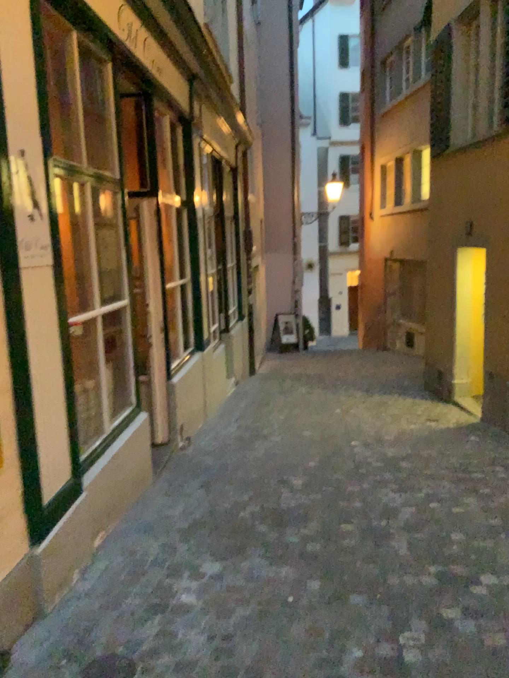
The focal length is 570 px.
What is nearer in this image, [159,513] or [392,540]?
[392,540]

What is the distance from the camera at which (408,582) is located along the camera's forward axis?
2664 millimetres

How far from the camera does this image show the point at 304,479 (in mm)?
4176

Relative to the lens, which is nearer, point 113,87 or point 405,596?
point 405,596

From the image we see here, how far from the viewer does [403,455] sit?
15.5 feet

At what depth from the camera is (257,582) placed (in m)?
2.62

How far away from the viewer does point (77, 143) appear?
268 cm

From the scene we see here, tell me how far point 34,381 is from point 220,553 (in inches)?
52.7

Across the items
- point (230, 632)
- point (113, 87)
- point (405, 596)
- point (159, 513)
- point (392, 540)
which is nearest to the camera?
point (230, 632)

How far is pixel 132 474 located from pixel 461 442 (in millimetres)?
2914

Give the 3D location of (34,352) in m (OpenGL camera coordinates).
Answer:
(-0.89, -0.08, -2.30)

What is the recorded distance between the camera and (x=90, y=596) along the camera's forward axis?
8.06 ft

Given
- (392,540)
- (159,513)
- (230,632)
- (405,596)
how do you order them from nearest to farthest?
(230,632), (405,596), (392,540), (159,513)

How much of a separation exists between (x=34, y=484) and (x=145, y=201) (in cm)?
302

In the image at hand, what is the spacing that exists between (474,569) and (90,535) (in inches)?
75.2

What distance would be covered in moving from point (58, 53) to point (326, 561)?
8.95ft

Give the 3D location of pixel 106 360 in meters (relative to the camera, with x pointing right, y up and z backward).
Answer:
(-0.91, -0.18, -3.47)

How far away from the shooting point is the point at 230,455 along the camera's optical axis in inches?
187

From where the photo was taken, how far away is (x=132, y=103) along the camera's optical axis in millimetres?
4477

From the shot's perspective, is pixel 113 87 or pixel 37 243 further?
pixel 113 87

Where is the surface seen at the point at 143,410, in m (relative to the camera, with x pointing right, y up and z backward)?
(-0.89, -0.64, -4.57)

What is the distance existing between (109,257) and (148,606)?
6.89 feet

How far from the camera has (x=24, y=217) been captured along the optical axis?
217cm
